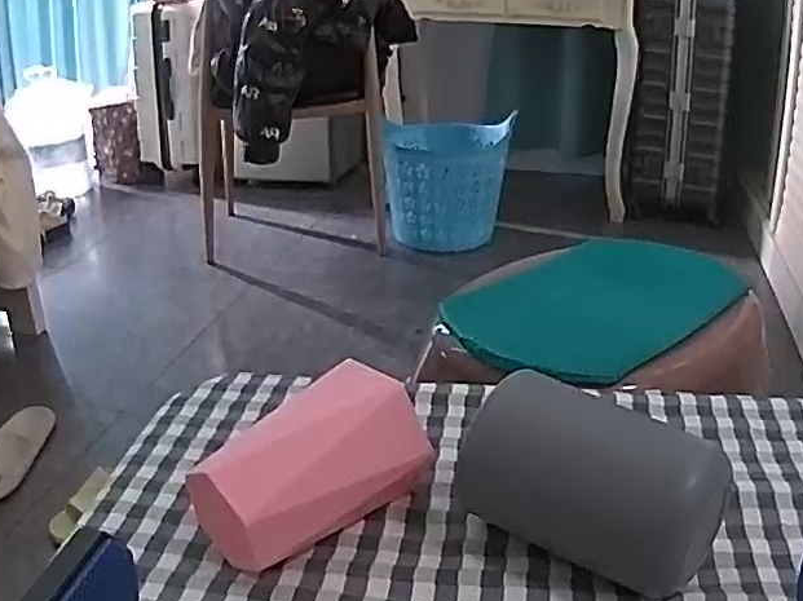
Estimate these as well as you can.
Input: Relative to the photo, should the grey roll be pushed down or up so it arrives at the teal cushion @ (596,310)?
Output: up
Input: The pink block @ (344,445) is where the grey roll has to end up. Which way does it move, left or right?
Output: left
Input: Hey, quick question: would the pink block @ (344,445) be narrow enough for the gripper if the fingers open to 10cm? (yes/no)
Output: yes
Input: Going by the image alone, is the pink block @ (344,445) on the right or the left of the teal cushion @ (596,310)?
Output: left
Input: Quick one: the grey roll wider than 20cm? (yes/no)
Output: no
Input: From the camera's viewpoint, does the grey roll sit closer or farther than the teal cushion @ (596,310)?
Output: closer
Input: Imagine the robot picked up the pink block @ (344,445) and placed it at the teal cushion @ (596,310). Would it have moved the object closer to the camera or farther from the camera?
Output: farther
